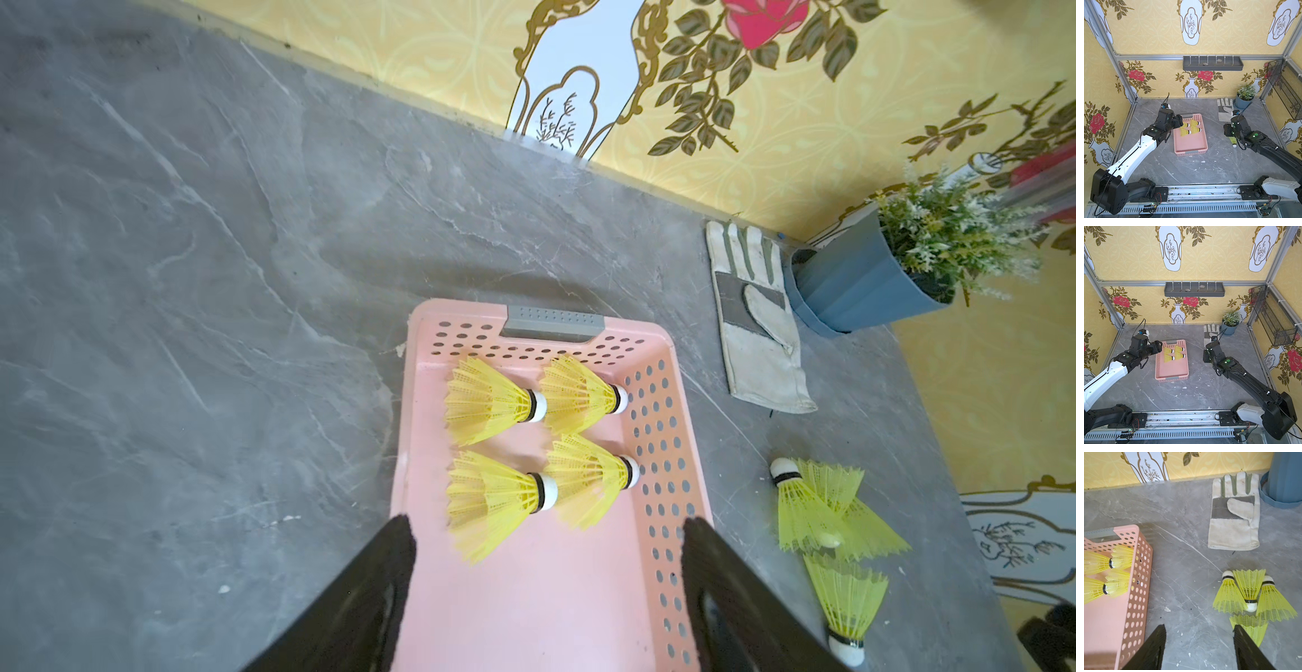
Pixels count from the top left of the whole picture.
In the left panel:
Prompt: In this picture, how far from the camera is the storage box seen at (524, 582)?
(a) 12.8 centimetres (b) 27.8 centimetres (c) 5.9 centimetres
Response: (b) 27.8 centimetres

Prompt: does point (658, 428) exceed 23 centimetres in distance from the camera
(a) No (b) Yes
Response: (b) Yes

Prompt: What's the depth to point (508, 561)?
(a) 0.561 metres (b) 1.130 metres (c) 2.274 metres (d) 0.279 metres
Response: (d) 0.279 metres

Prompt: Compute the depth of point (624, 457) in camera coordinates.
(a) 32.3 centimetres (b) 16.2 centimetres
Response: (a) 32.3 centimetres

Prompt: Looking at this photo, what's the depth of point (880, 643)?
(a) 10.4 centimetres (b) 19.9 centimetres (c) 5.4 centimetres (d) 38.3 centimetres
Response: (d) 38.3 centimetres

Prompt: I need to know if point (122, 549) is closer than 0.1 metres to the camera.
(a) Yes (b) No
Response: (b) No

